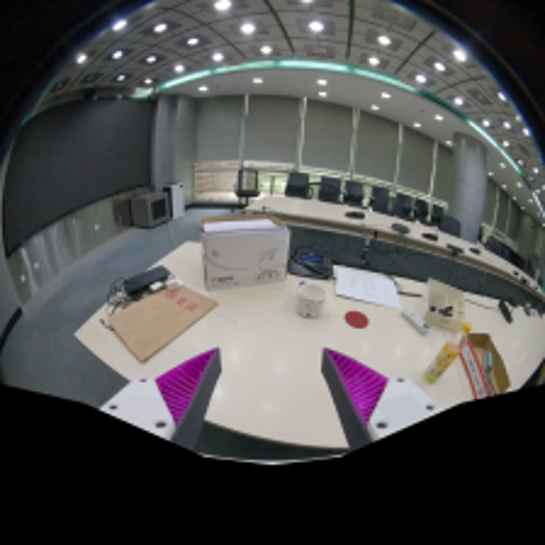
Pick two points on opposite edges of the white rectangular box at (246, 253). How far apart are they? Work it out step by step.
True span ≈ 31.3 cm
Edges: (203, 253), (288, 253)
Apparent span = 288 − 203 = 85 px
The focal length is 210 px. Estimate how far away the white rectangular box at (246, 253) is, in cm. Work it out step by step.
Distance = focal length × true span ÷ apparent span = 210 × 31.3 ÷ 85 = 77.3 cm
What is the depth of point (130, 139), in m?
2.65
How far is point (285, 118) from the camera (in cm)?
419.4
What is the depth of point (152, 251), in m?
2.86
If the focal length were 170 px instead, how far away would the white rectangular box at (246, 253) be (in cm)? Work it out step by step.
Distance = focal length × true span ÷ apparent span = 170 × 31.3 ÷ 85 = 62.6 cm
